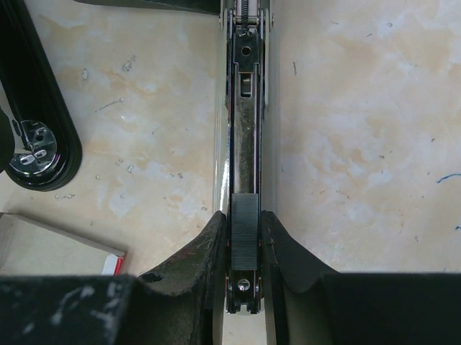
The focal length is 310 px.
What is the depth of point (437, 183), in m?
0.166
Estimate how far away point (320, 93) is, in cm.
16.8
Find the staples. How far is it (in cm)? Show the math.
Pixel: (244, 230)
Opposite edges: (245, 193), (245, 269)
Span in the image = 269 - 193 = 76 px
True span ≈ 3.3 cm
Depth = focal length × true span / span in the image = 310 × 3.3 / 76 = 13.5 cm
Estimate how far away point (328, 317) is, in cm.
3.4
